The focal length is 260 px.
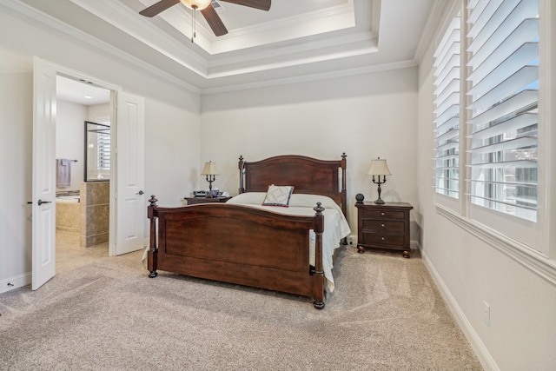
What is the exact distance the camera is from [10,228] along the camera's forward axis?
2.56m

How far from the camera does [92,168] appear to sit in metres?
5.52

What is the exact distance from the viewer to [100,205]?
173 inches

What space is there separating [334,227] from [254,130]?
8.82ft

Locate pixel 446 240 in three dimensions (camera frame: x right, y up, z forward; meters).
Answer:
(1.54, -0.50, 2.34)

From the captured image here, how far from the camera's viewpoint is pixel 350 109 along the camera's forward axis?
421 cm

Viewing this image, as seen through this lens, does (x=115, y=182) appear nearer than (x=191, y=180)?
Yes

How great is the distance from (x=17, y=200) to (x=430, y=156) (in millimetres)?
4482

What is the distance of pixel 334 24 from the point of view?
11.3 ft

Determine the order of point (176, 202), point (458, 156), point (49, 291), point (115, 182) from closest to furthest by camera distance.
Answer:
point (458, 156), point (49, 291), point (115, 182), point (176, 202)

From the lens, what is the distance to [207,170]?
4660 mm

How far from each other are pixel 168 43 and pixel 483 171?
404cm

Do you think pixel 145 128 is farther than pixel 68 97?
No

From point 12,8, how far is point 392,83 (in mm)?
4625

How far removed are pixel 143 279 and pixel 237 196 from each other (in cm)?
181

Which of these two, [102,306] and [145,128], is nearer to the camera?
[102,306]

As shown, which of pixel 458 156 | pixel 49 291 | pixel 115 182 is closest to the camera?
pixel 458 156

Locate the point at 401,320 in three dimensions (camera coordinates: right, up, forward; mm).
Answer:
(957, -1041, 1977)

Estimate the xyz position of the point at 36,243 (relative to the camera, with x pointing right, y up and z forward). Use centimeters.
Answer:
(-238, -57, 252)

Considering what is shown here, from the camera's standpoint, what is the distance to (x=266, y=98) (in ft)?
15.5

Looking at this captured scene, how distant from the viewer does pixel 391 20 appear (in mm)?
2840

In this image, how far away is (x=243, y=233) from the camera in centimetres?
244

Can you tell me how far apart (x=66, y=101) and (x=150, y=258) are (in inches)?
225
